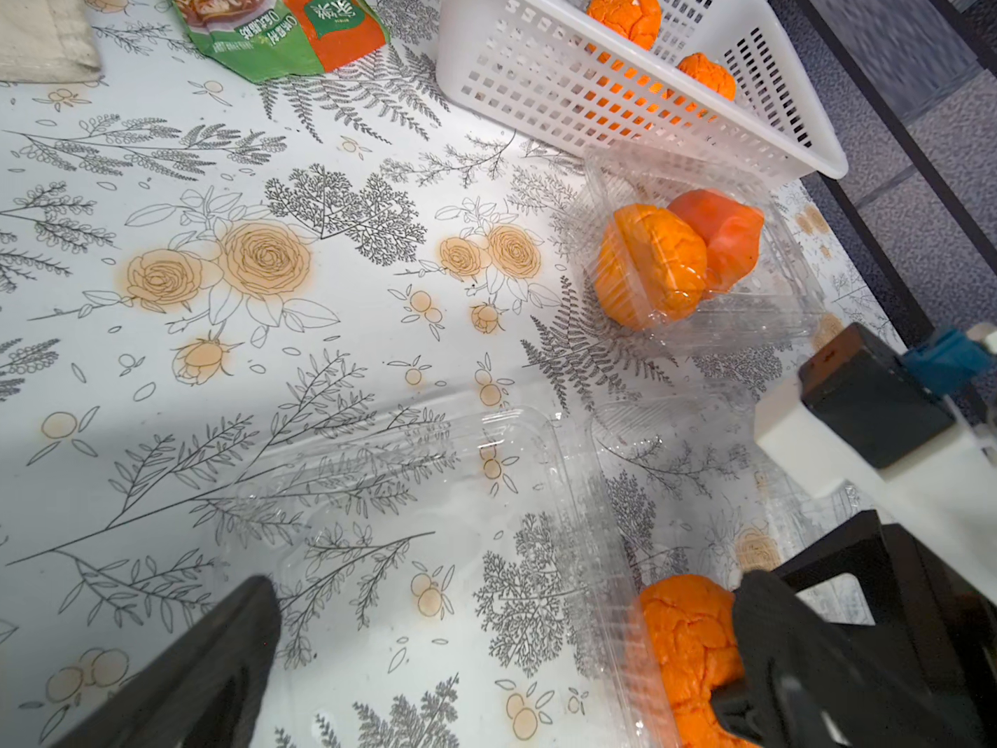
<question>The gripper stays where it is. In which sideways direction in the picture should the orange at (x=650, y=238) be moved to line up with it?</question>
<answer>Left.</answer>
<question>can you tell me if the orange at (x=650, y=238) is down or up from the container at (x=533, y=66) in the picture?</question>
<answer>Down.</answer>
<question>From the camera's perspective, does the hand sit right or left of the container at (x=533, y=66)?</question>
<answer>Left.</answer>
